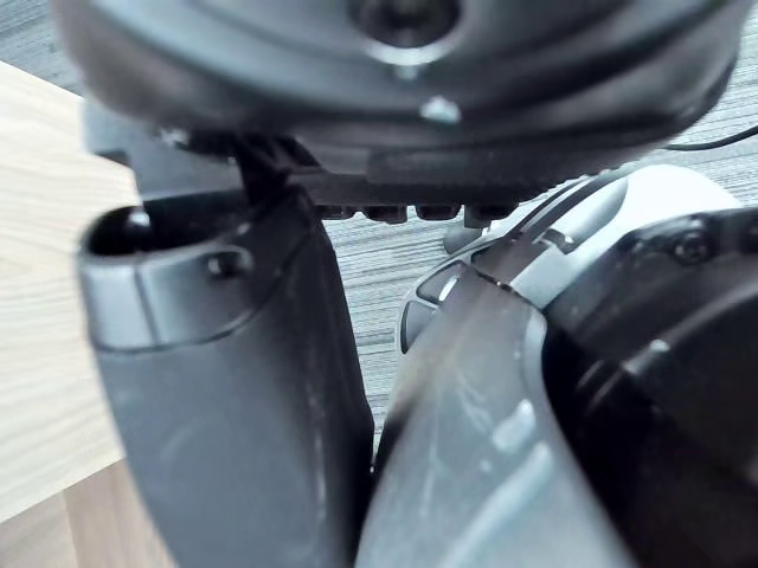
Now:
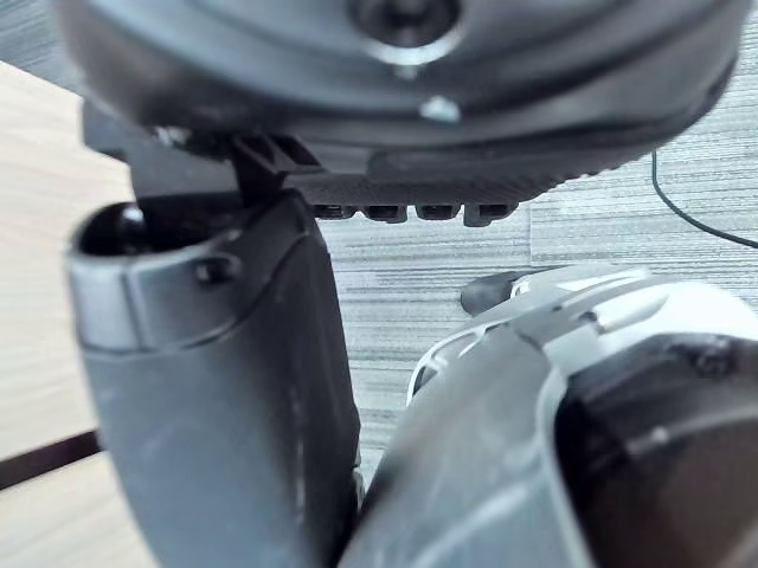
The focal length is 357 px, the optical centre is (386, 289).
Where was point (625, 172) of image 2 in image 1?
hidden
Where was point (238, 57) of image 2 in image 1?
moved
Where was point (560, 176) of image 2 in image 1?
on the gripper
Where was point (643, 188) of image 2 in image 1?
hidden
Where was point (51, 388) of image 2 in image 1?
[71, 421]
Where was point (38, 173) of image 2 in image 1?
[11, 167]
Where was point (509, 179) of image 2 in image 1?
on the gripper
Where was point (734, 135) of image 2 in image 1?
hidden
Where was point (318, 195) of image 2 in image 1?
on the gripper
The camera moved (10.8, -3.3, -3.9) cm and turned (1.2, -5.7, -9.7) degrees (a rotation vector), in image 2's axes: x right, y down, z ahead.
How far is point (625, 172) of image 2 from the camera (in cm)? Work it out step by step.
Same point in image 1: hidden, so can't triangulate
Depth ≈ 55.9 cm
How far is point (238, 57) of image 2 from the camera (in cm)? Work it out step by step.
Same point in image 1: it moved, so can't triangulate
Depth ≈ 4.4 cm
